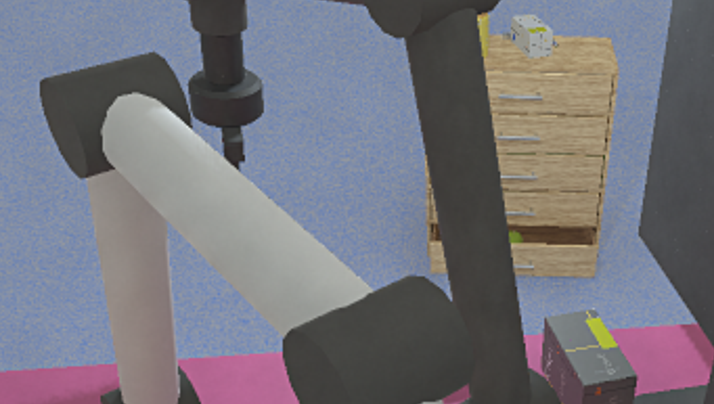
The Euclidean distance from the surface at x=107, y=107 to the box seen at x=587, y=373 measures 0.57 m.
Behind the surface at x=344, y=379, at a greater camera distance, sits the surface at x=503, y=141, by 2.23 m.
The 3D distance between the surface at x=344, y=379 and the surface at x=503, y=141 comes to 2.28 m.
Looking through the camera, the surface at x=421, y=306 is about 0.41 m away.
In camera coordinates, the surface at x=537, y=361 has a depth of 1.04 m.
The estimated depth of the box seen at x=587, y=373 from the camera is 0.91 m.
